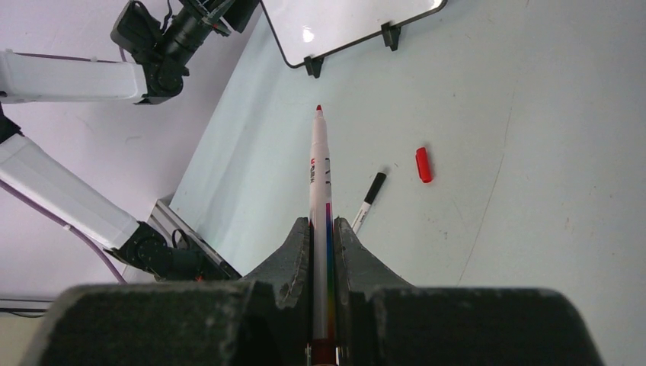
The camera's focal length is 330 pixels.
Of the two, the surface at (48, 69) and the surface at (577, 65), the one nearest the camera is the surface at (577, 65).
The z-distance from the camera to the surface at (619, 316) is 0.240 m.
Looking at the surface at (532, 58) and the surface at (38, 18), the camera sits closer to the surface at (532, 58).
